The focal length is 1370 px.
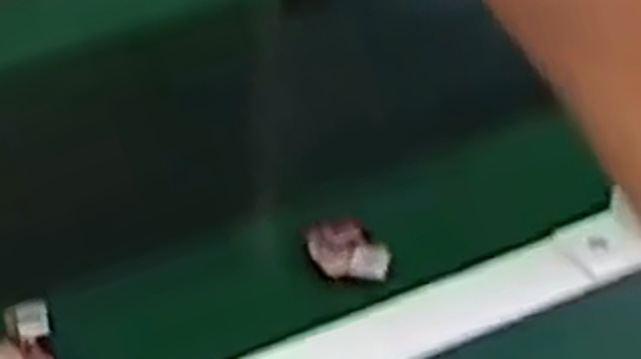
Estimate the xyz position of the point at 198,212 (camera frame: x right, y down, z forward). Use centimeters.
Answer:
(-8.1, 2.2, 90.9)

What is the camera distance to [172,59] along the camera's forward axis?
906mm

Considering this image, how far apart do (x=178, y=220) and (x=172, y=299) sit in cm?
5.2

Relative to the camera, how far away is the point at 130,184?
903 mm

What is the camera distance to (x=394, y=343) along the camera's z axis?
659 mm

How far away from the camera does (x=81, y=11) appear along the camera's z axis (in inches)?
35.20

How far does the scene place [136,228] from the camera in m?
0.903

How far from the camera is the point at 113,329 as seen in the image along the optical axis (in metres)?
0.896

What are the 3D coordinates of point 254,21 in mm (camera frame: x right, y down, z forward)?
(-44, -105, 912)

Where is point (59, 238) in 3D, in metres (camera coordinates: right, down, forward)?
(-0.171, 0.039, 0.891)

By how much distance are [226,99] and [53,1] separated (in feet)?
0.431

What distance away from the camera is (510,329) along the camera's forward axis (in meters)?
0.647

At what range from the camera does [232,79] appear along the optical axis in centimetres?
91.6

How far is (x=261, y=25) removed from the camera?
0.912 meters

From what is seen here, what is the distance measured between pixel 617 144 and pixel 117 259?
23.94 inches
